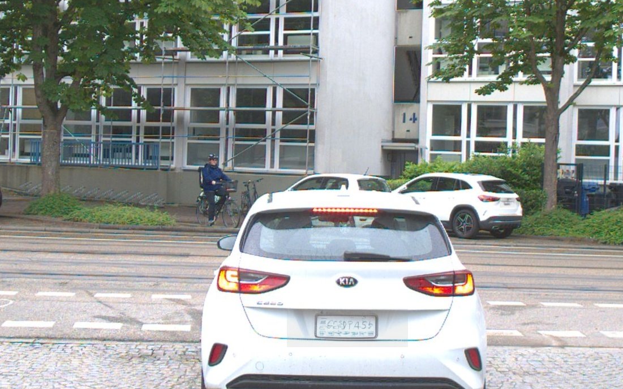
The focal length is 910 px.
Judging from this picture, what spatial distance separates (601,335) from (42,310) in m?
6.09

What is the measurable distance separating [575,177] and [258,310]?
33136mm

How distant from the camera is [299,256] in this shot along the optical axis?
5.40 meters

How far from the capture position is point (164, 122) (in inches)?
1317

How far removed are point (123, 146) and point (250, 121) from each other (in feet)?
24.2

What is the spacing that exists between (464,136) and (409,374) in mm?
31922

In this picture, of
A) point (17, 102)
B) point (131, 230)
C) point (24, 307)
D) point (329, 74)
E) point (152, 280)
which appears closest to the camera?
point (24, 307)

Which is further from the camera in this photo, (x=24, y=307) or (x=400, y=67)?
(x=400, y=67)

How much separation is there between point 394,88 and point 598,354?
111 feet

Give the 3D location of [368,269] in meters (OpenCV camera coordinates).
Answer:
(0.33, 0.41, 5.27)

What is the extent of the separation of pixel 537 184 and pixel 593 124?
1241 cm

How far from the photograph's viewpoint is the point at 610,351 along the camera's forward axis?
8.89 meters

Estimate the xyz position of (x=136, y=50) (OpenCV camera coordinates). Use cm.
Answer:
(-536, -422, 2772)

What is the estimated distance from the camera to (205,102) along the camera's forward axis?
113 feet

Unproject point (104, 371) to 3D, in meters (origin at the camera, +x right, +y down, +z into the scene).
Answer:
(-1.72, 1.40, 7.59)

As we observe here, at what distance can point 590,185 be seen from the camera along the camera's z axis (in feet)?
112

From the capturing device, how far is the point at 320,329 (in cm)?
527

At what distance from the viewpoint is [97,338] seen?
29.7 feet

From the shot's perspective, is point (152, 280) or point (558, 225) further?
point (558, 225)

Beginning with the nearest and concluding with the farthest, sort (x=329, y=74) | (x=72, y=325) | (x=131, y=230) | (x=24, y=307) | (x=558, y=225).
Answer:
(x=72, y=325)
(x=24, y=307)
(x=131, y=230)
(x=558, y=225)
(x=329, y=74)

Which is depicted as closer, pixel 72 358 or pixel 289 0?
pixel 72 358

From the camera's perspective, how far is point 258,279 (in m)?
5.41

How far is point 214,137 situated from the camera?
35.1m
